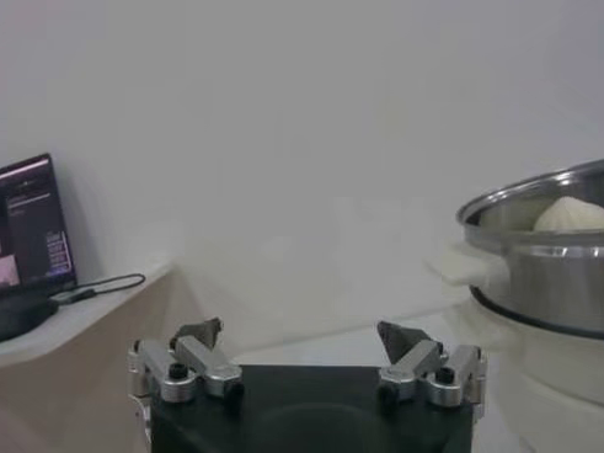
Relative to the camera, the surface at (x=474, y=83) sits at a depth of 66.5 cm.
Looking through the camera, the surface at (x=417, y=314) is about 69.7 cm away.
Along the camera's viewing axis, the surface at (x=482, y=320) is 35.1 cm out.
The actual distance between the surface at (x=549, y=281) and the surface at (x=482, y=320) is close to 8.1 cm.
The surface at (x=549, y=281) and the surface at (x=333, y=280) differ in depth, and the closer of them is the surface at (x=549, y=281).
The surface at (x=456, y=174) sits 67.8 cm from the camera.
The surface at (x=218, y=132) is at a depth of 74.4 cm.
